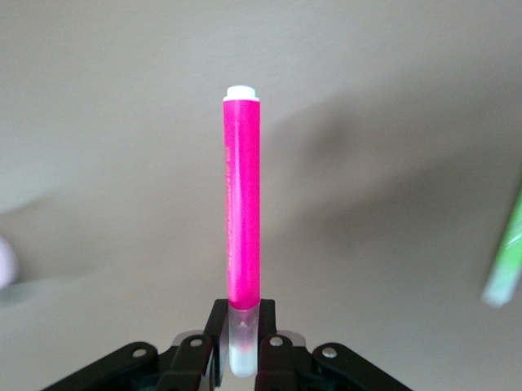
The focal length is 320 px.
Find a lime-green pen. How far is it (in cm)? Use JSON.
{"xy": [501, 287], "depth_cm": 26.0}
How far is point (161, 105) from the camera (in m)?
0.260
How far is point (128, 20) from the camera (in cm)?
24.1
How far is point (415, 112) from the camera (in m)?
0.230
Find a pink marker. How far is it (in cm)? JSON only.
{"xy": [240, 102], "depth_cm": 13.1}
